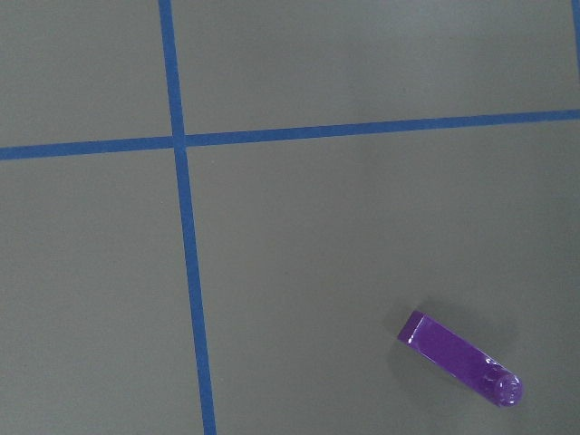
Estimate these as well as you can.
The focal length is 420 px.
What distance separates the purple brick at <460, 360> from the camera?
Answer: Around 36.3 cm.
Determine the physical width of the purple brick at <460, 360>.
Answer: Around 3.1 cm.
